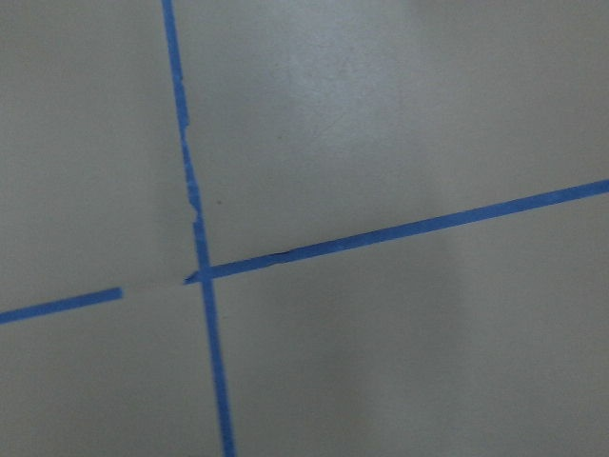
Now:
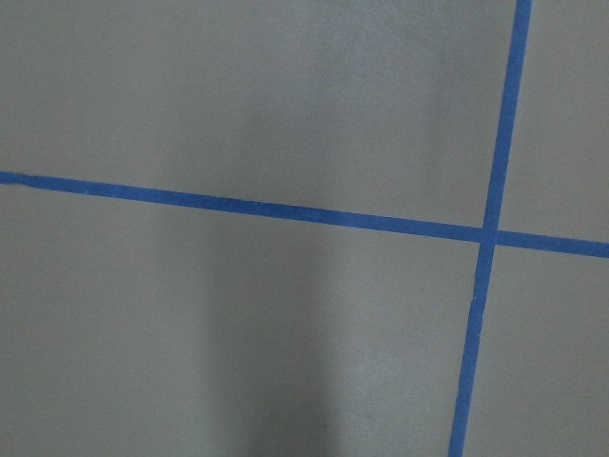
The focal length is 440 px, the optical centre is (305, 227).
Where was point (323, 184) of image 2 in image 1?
[543, 172]
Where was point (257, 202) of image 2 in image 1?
[492, 206]
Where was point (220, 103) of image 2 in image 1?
[428, 138]
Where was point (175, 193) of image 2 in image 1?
[416, 224]
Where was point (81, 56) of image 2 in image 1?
[297, 141]
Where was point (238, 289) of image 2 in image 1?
[505, 290]
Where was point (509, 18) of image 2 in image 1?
out of view
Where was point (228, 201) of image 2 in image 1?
[466, 214]
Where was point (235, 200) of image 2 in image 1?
[472, 211]
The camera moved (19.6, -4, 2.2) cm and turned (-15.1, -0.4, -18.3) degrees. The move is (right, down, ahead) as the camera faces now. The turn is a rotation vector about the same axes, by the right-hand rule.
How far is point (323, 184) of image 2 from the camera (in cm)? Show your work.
In image 1: (543, 172)
Lens distortion: small
With the camera's turn undone = (543, 172) rotated by (15.1, 0.4, 18.3) degrees = (583, 134)
Parallax in x = 583 - 323 = 260 px
Pixels from centre = 583 - 305 = 278 px
Depth = (focal length * move right - pixels from centre * move ahead) / parallax = (440 * 19.6 - 278 * 2.2) / 260 = (8624 - 611.6) / 260 = 8012.4 / 260 = 30.8 cm
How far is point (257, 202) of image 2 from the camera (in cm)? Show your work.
In image 1: (492, 206)
Lens distortion: small
With the camera's turn undone = (492, 206) rotated by (15.1, 0.4, 18.3) degrees = (517, 151)
Parallax in x = 517 - 257 = 260 px
Pixels from centre = 517 - 305 = 212 px
Depth = (focal length * move right - pixels from centre * move ahead) / parallax = (440 * 19.6 - 212 * 2.2) / 260 = (8624 - 466.4) / 260 = 8157.6 / 260 = 31.4 cm
